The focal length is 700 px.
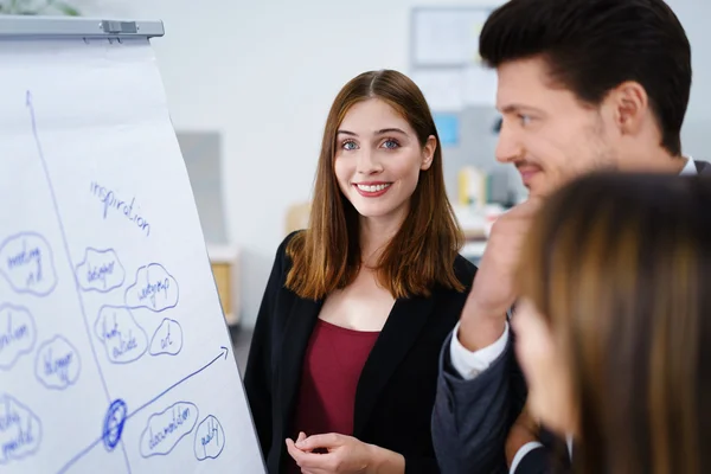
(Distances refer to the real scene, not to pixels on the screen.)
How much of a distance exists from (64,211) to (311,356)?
0.68 meters

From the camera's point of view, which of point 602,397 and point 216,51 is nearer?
point 602,397

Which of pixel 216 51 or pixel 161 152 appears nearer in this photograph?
pixel 161 152

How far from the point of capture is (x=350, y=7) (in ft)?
13.9

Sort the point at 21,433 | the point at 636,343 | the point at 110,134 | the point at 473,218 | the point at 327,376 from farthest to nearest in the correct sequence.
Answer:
1. the point at 473,218
2. the point at 327,376
3. the point at 110,134
4. the point at 21,433
5. the point at 636,343

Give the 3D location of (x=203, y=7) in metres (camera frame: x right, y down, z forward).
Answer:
(-0.92, -1.38, 4.24)

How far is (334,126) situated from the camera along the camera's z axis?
60.2 inches

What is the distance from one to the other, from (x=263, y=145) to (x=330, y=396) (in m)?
3.10

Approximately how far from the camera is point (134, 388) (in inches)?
40.8

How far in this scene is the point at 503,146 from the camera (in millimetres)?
1022

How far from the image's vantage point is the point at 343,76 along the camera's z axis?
4316mm

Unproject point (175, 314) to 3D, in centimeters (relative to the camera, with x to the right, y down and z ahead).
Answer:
(-29, 13, 114)

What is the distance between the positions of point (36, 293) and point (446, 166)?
3.73 metres

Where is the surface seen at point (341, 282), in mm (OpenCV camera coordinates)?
(-30, 102, 1569)

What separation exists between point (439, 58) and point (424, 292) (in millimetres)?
3065

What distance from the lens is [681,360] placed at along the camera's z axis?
0.60 metres

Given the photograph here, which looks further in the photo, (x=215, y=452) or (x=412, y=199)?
(x=412, y=199)

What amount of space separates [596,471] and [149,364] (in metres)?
0.68

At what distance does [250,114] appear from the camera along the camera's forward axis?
14.3 feet

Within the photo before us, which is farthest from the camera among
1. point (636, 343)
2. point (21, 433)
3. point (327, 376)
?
point (327, 376)

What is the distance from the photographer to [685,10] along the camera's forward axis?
421cm

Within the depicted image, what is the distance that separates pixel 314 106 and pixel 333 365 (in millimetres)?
3065

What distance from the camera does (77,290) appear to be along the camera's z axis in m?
0.97
